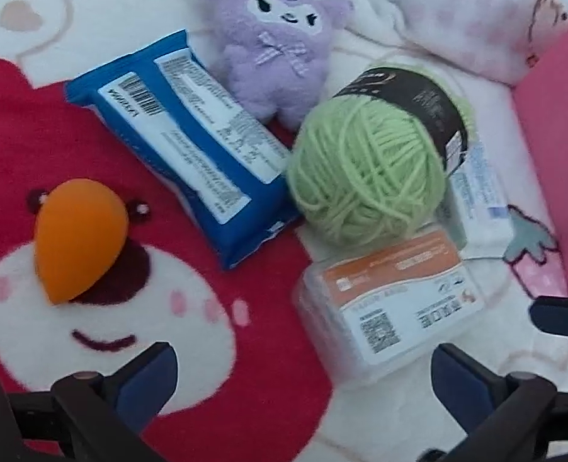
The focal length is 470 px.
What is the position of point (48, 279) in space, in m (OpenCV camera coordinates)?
(-0.097, 0.020, 0.177)

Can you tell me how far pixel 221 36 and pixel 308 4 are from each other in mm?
61

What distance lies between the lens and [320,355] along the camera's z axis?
216 mm

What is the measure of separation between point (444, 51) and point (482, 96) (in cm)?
4.8

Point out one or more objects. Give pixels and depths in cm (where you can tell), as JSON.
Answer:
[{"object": "orange sponge", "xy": [79, 237], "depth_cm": 17.8}, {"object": "purple plush", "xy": [274, 41], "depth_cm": 25.4}, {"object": "green yarn ball", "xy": [369, 167], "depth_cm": 19.3}, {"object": "blue packet", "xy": [186, 145], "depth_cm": 21.9}, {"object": "clear orange-labelled box", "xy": [391, 302]}, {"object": "white sachet", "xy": [482, 189], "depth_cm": 27.6}]

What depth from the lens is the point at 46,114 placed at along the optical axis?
8.87 inches

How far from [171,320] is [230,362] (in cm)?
3.2

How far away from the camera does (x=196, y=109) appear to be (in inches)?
9.30

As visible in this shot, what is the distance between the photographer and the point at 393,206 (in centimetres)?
19.5

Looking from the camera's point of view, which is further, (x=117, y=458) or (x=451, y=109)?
(x=451, y=109)

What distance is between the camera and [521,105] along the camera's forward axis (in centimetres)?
34.8

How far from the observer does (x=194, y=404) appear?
18.9 centimetres

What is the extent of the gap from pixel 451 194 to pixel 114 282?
0.196 m

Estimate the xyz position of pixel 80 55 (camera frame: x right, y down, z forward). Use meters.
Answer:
(-0.121, -0.103, 0.246)

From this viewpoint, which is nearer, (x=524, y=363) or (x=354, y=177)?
(x=354, y=177)

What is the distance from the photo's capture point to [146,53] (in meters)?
0.236

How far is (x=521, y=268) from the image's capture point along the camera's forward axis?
0.281 m

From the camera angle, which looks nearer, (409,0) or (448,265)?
(448,265)
